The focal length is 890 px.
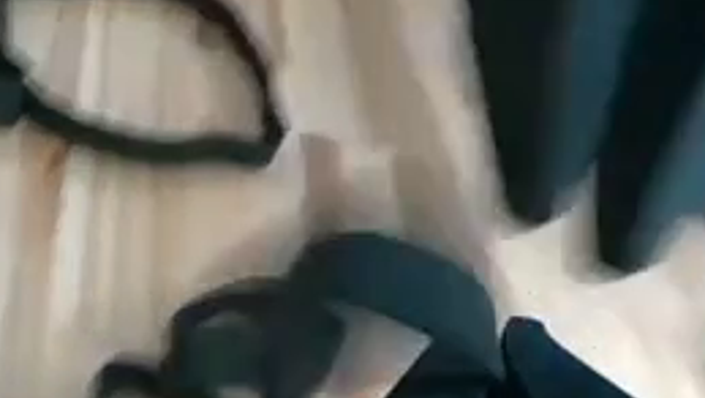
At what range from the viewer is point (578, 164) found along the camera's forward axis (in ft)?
0.37

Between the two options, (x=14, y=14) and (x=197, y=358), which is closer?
(x=197, y=358)

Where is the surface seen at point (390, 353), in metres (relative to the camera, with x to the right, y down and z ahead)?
(0.014, 0.053, 0.307)

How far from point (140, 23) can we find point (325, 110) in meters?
0.09

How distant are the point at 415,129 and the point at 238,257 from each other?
0.13 m

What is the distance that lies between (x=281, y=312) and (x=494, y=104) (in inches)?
6.89

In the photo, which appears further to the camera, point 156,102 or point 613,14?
point 156,102

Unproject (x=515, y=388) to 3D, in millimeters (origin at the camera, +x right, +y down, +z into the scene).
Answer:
(16, 18, 85)

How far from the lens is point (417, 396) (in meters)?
0.08

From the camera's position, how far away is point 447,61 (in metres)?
0.47

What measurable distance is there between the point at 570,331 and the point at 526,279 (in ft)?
0.09

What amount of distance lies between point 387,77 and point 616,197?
31.3 cm

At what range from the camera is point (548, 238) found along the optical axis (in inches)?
15.55

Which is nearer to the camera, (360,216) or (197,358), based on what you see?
(197,358)

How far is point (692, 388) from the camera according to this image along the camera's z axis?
1.197ft

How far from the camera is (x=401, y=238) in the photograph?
1.153ft

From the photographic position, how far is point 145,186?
0.32 meters

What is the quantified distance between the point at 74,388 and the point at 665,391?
233 millimetres

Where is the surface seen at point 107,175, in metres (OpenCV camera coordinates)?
(-0.084, -0.008, 0.314)

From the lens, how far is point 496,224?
0.39m

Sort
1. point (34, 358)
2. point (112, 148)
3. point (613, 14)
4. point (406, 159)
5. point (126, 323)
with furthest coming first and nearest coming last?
point (406, 159) → point (112, 148) → point (126, 323) → point (34, 358) → point (613, 14)

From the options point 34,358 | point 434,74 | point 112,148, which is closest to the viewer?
point 34,358

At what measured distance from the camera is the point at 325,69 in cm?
41.4
